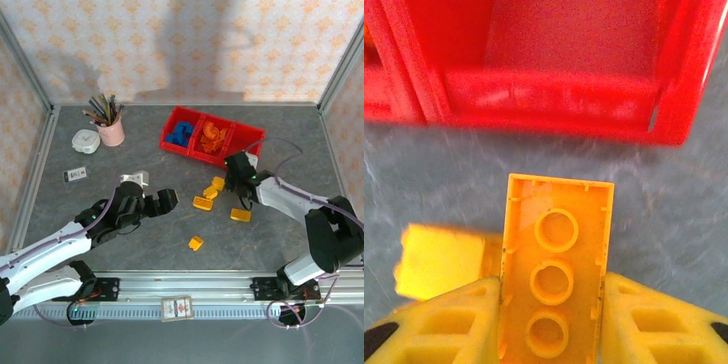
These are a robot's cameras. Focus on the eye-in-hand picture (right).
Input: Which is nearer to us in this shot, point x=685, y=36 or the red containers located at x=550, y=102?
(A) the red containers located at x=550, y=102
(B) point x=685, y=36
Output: (B)
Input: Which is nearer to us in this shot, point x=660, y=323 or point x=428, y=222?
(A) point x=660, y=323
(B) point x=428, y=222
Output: (A)
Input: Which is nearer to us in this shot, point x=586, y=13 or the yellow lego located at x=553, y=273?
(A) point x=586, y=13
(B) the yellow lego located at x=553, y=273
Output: (B)
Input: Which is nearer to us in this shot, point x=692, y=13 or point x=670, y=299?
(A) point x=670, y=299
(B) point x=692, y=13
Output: (A)
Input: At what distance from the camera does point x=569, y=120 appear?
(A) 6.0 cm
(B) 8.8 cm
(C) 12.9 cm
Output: (C)
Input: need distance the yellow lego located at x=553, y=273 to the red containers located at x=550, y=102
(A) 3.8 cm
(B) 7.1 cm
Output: (B)
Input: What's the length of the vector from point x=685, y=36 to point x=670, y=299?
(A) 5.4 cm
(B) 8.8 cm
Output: (B)
